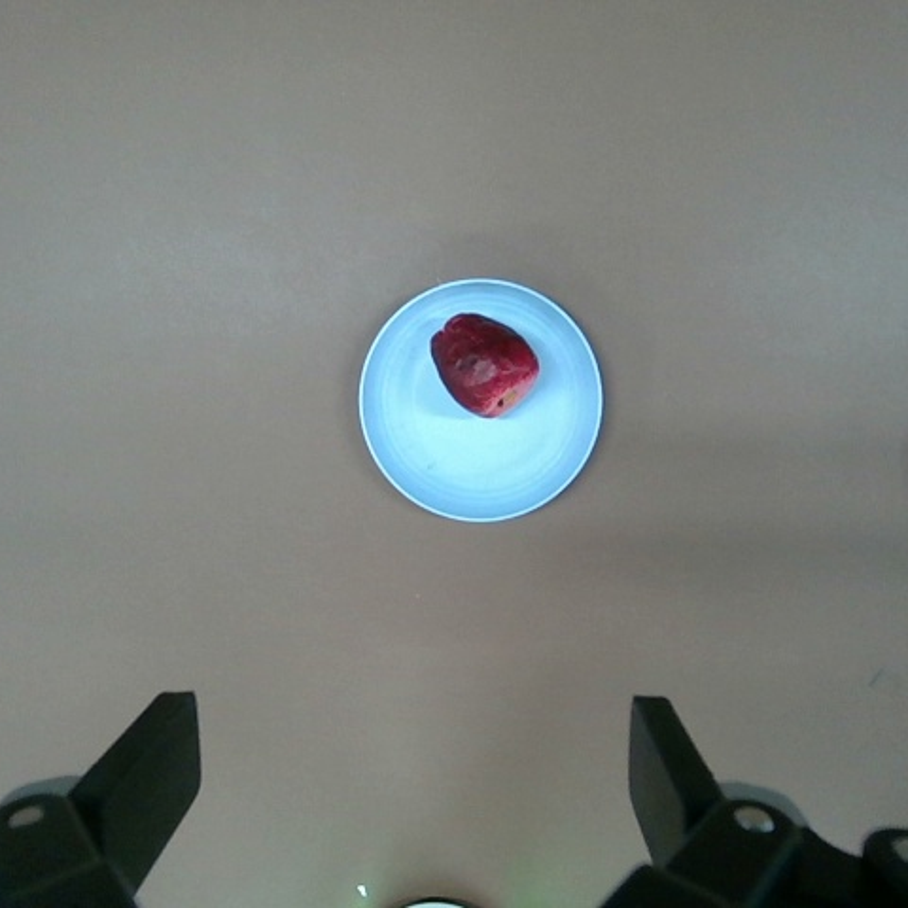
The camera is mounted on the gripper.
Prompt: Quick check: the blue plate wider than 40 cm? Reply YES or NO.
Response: NO

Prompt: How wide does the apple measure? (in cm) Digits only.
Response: 8.3

